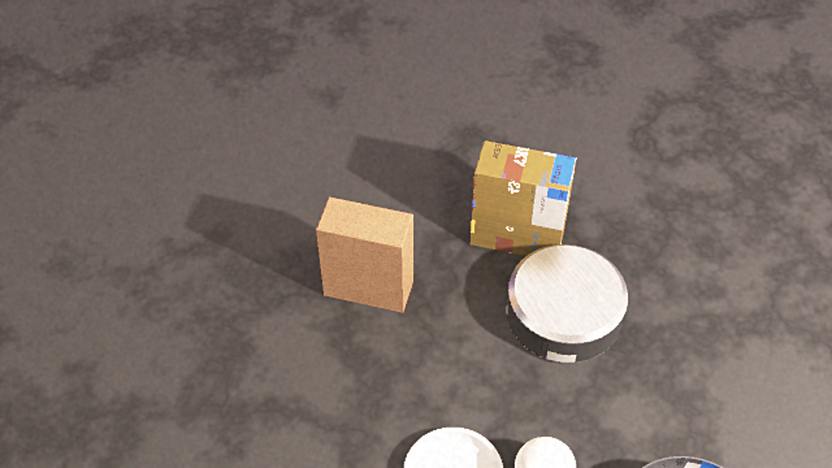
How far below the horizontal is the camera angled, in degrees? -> 53
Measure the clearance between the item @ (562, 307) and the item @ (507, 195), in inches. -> 0.2
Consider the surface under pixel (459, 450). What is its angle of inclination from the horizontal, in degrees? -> 0
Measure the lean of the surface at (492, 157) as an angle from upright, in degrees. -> 90
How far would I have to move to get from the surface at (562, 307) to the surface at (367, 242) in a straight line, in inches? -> 5.7
